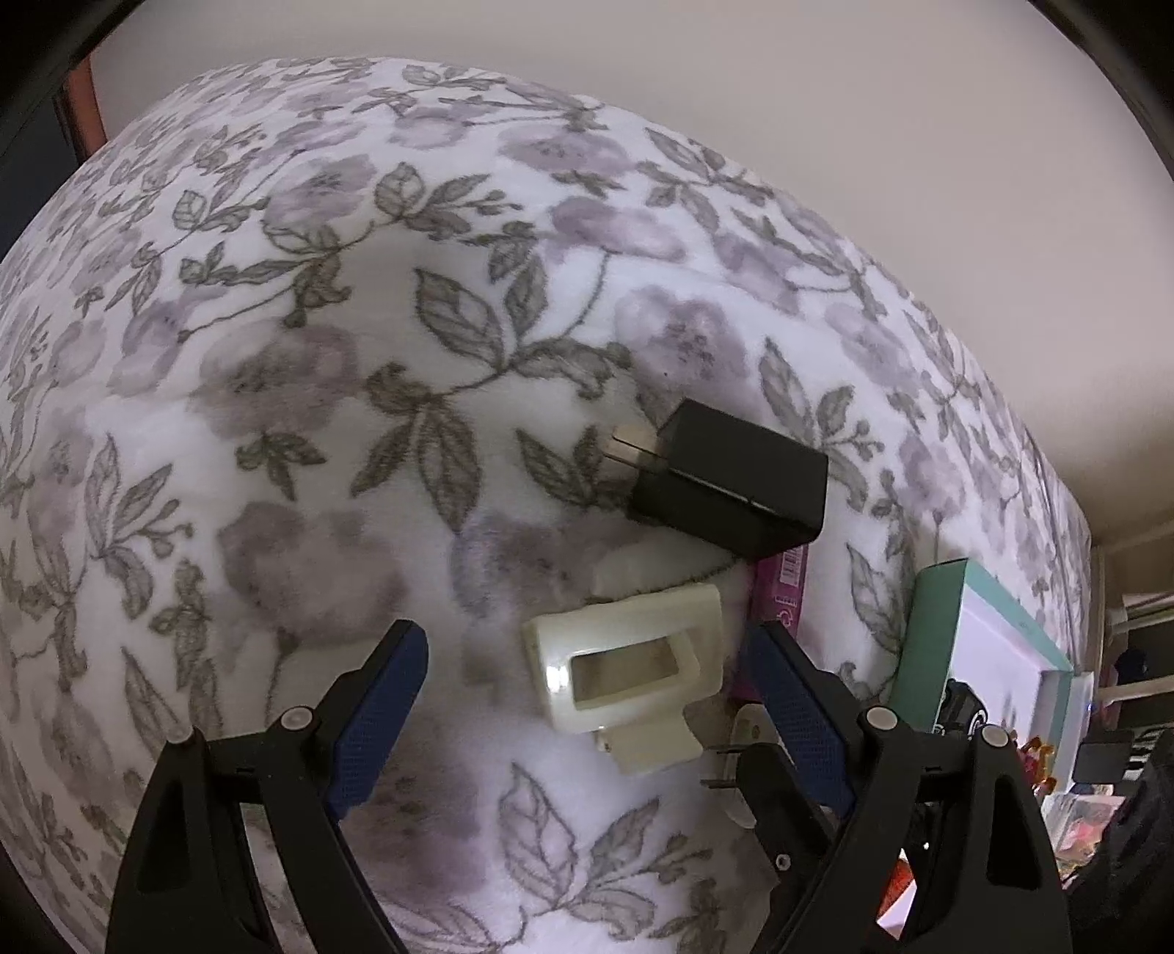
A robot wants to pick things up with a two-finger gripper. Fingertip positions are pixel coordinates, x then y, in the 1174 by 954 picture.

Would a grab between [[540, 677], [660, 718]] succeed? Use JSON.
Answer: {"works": false, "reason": "too_narrow"}

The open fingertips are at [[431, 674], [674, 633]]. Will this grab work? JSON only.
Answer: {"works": false, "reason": "finger_hits_object"}

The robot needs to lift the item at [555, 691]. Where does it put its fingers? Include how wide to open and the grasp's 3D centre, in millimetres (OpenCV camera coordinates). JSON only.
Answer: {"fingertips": [[498, 706], [726, 649]], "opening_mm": 74, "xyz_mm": [11, 52, 128]}

